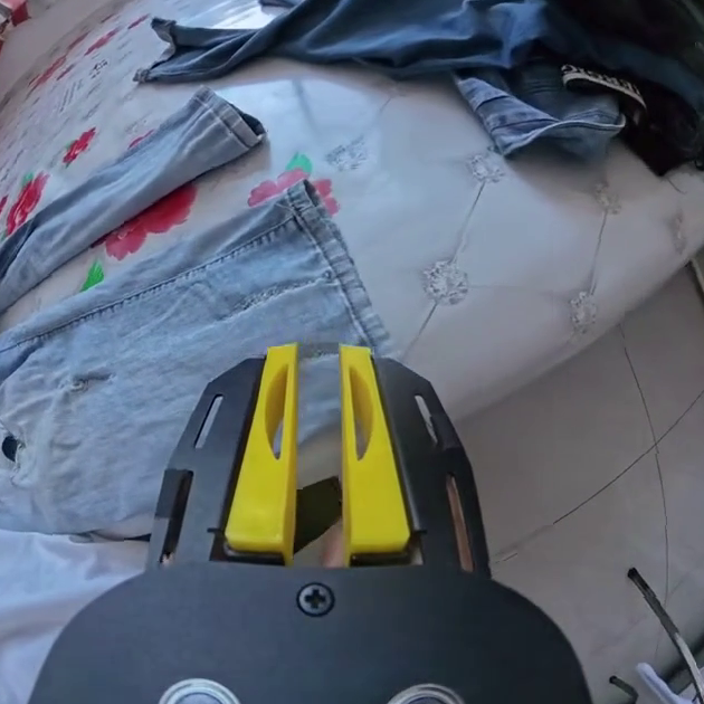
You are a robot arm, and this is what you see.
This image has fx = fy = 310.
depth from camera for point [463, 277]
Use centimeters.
19.9
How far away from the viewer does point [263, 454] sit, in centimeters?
7.5
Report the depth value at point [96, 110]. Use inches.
12.9
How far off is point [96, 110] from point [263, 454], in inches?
26.2
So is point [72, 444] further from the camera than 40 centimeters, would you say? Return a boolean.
False
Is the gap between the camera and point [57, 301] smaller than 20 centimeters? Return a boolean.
False
